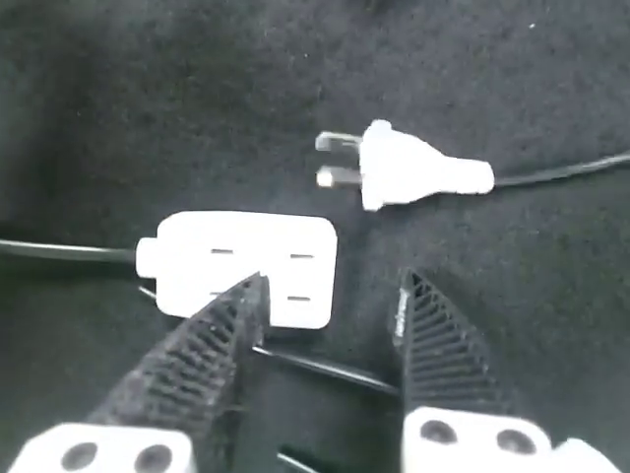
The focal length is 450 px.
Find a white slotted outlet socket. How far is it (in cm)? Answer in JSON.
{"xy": [235, 240], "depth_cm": 13.6}
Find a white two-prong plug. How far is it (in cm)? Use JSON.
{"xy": [414, 171], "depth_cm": 13.0}
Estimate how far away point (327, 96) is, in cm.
13.7
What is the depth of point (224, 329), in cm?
10.5
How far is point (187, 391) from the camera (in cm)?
8.6
